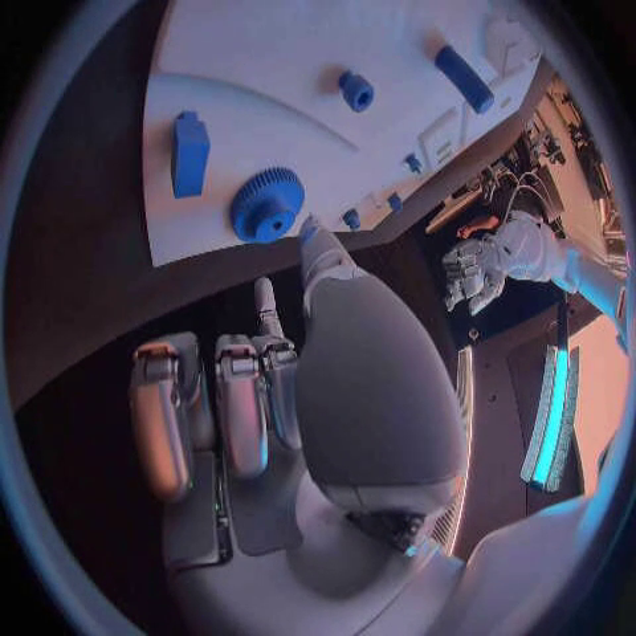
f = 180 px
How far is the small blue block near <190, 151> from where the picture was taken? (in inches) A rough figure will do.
about 2 in

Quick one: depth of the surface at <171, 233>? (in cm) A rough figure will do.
about 10 cm

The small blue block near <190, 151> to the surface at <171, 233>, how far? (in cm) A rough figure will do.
about 8 cm

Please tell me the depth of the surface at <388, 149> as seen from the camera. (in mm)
about 144 mm

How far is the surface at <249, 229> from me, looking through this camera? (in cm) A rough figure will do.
about 13 cm

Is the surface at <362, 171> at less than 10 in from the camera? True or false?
true

